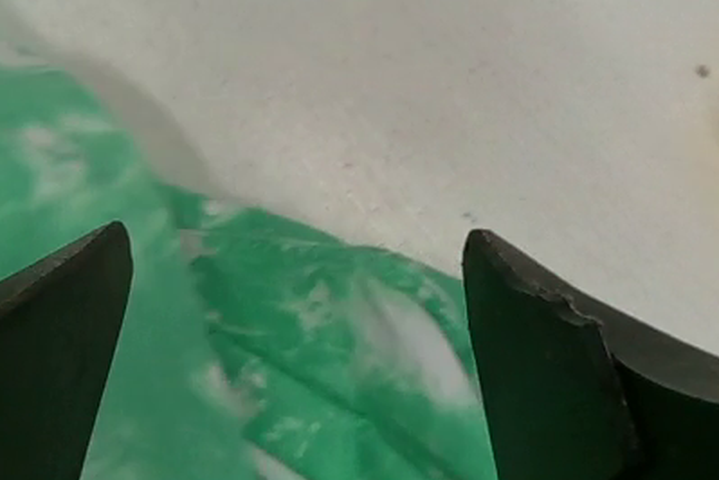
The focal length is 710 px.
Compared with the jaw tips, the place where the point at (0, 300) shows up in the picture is lower.
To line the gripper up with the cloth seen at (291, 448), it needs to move 0.8 cm left.
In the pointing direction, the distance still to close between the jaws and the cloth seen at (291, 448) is 1.3 cm.
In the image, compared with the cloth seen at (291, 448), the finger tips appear higher.
